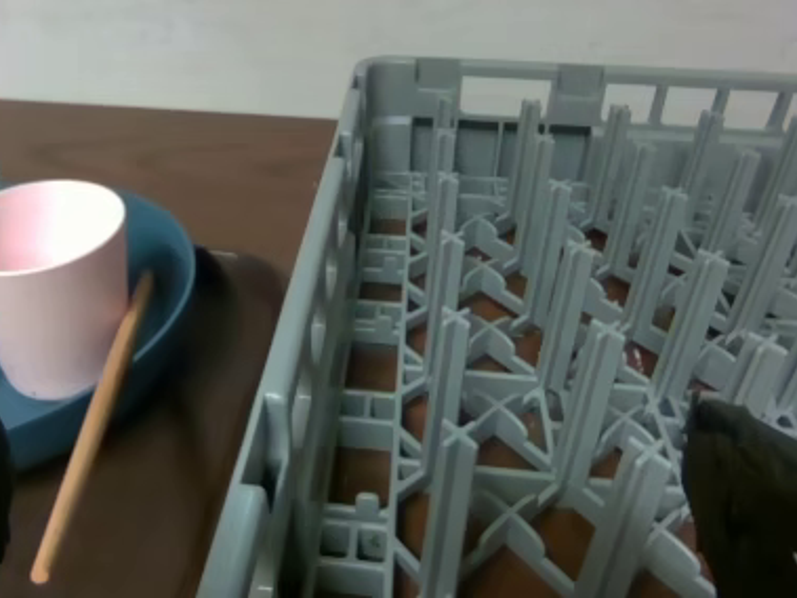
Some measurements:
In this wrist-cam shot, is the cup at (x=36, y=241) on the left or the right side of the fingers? left
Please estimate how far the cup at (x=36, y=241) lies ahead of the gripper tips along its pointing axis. around 0.220 meters
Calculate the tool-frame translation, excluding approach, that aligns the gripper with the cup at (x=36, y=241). 0.144 meters left, then 0.076 meters down
